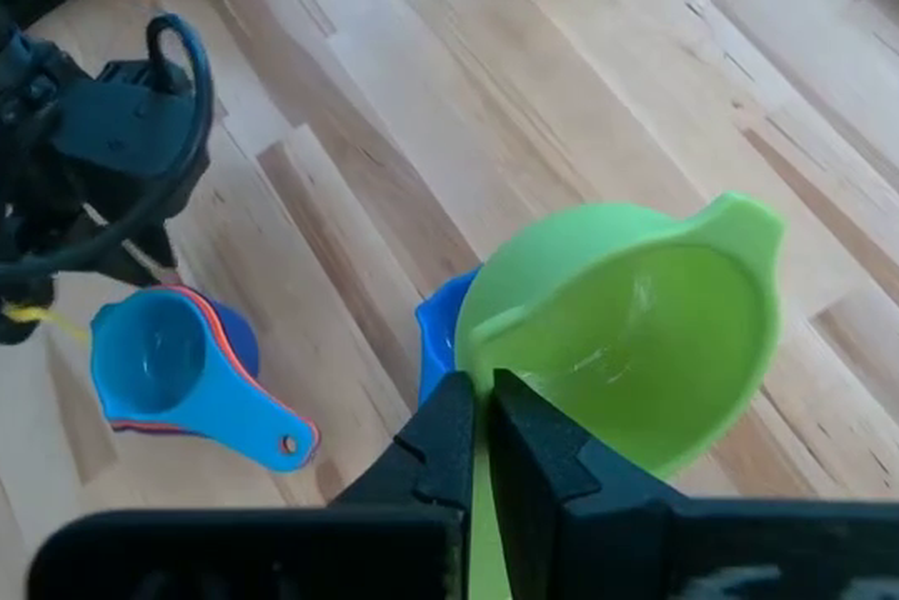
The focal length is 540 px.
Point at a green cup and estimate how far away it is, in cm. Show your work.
Location: (620, 307)
Edge pixels: (502, 247), (767, 364)
Span in the image = √((767 − 502)² + (364 − 247)²) = 290 px
Actual span ≈ 6.6 cm
Depth = focal length × actual span ÷ span in the image = 540 × 6.6 ÷ 290 = 12.3 cm
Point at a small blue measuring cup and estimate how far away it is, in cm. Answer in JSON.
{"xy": [175, 349], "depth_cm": 29.3}
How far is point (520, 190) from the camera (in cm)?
35.0
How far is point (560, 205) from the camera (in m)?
0.34
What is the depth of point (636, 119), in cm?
34.7
